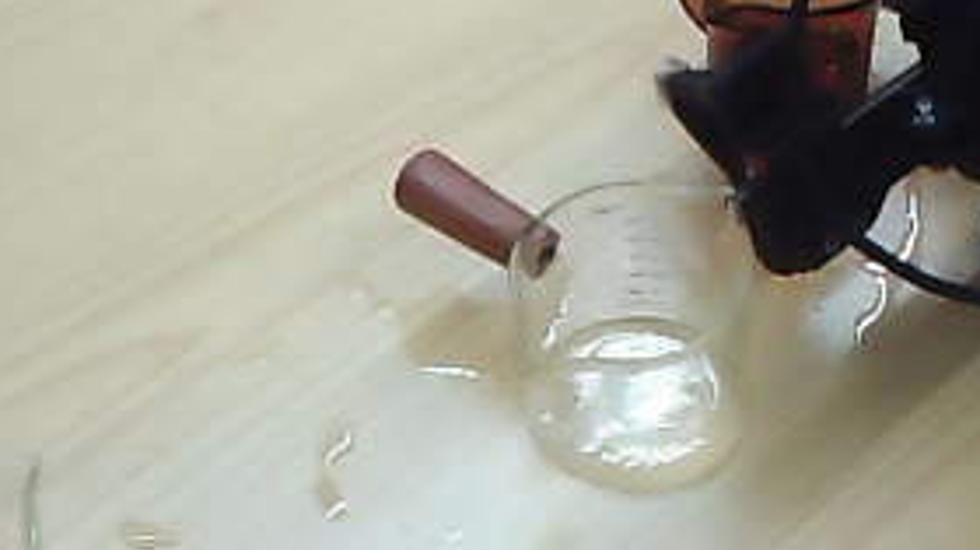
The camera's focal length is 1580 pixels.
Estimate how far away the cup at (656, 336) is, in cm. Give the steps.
Actual size ~ 6.1 cm
Endpoints: (519, 336), (740, 336)
Size in the image = 740 - 519 = 221 px
Depth = focal length * actual size / size in the image = 1580 * 6.1 / 221 = 43.6 cm
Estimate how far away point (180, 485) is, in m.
0.409
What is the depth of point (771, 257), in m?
0.397
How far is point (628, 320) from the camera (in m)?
0.444
